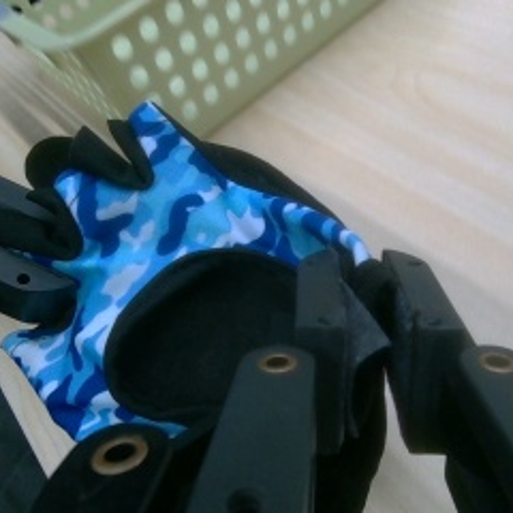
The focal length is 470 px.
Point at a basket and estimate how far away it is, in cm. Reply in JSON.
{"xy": [189, 54], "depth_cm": 22.8}
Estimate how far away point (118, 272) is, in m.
0.102
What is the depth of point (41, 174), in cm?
11.5
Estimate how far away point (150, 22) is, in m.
0.205
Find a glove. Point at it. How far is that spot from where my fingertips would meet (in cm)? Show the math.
Where the fingertips would meet: pixel (352, 283), depth ≈ 11.2 cm
Glove: pixel (182, 242), depth ≈ 10.2 cm
Ahead = object depth − fingertip depth = 10.2 − 11.2 = -1.0 cm
Right of the fingertips ≈ -3.8 cm
Down from the fingertips ≈ -1.0 cm
Distance = √(ahead² + right² + down²) = √((-1.0)² + (-3.8)² + (-1.0)²) = 4.1 cm
